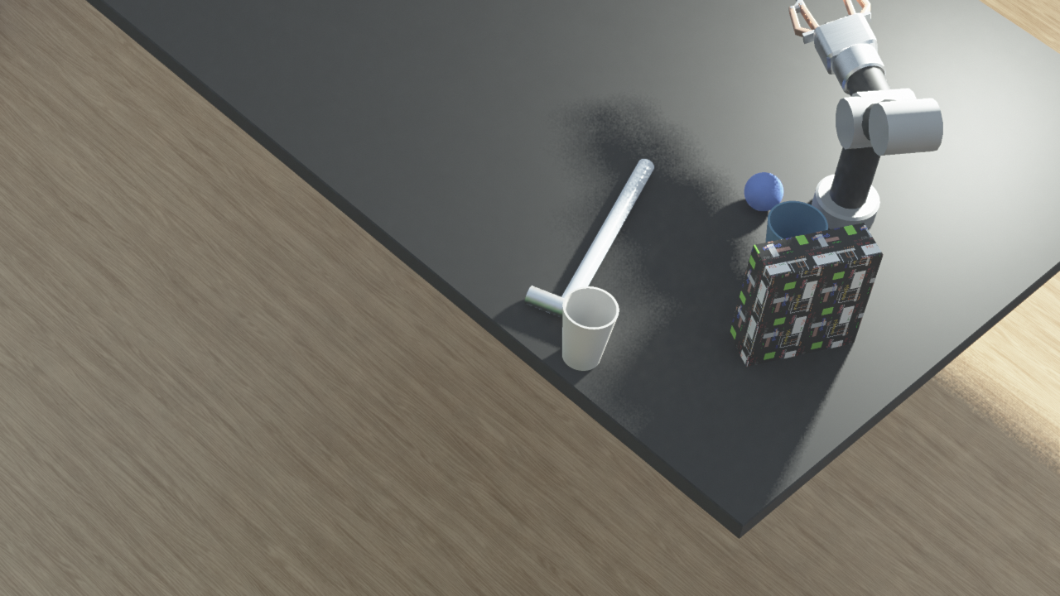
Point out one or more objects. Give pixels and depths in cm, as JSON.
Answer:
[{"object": "ball", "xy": [763, 191], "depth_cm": 339.7}, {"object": "box", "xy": [805, 294], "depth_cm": 315.5}]

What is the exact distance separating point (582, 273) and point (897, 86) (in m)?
0.684

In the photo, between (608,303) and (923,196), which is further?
(923,196)

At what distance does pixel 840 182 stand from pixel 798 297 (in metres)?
0.298

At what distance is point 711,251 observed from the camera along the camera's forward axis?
337.5 centimetres

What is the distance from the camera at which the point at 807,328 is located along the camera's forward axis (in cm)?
321.9

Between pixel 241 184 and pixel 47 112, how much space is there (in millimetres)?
422

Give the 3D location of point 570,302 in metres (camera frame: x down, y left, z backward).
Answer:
(0.006, -0.055, -3.168)

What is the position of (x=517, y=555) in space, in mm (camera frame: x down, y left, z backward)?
(445, 22, -4078)

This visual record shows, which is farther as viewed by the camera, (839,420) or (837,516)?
(837,516)

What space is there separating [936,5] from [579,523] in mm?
1092

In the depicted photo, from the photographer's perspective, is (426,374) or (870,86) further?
(426,374)

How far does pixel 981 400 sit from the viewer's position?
174.48 inches

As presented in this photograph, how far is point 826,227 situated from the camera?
3.282m

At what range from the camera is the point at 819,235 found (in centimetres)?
316.0

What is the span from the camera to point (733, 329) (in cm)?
325.5

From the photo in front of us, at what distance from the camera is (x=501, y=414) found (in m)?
4.280

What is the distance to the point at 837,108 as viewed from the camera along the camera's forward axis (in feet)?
10.929
